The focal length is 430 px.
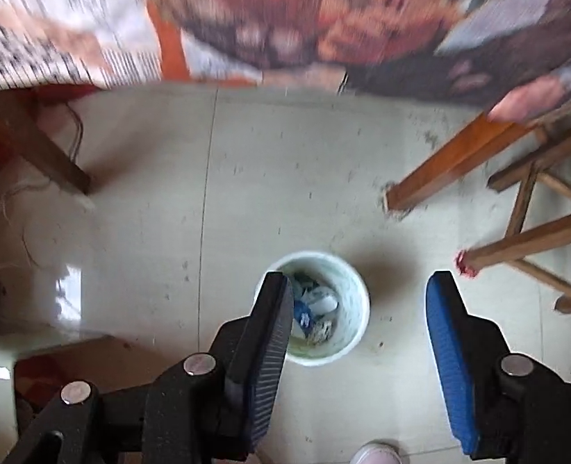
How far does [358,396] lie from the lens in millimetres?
813

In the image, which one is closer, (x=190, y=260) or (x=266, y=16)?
(x=266, y=16)

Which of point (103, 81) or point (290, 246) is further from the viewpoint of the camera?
point (290, 246)

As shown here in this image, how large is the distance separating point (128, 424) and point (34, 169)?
930mm

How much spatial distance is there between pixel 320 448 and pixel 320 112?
28.22 inches

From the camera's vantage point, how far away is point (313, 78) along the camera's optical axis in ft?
1.06

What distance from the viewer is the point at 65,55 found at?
0.957ft

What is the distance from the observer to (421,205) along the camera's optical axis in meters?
0.90

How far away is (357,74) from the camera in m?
0.31

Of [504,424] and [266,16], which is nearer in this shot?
[504,424]

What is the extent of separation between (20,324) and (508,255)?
987 mm

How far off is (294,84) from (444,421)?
0.79 m

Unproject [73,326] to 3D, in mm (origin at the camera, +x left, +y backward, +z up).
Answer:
(434, -780, -198)

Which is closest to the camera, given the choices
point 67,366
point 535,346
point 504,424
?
point 504,424

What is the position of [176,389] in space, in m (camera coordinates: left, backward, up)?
(0.022, -0.077, -0.030)

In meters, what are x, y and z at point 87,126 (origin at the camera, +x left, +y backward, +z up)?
(0.446, -0.856, 0.215)

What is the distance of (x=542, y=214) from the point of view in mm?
931

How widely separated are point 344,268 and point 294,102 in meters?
0.42

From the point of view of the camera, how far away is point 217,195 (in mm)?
859

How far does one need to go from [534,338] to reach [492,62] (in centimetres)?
83.0

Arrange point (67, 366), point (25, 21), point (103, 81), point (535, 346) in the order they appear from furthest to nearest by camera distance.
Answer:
point (535, 346) → point (67, 366) → point (103, 81) → point (25, 21)

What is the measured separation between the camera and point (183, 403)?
7.4 cm

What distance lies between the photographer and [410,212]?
2.932ft
